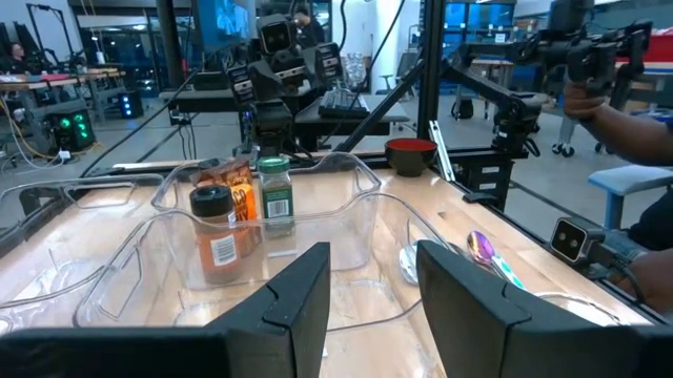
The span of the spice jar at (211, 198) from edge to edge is 39 mm.
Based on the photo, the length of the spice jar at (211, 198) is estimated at 112 mm.
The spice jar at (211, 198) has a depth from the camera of 362 mm.
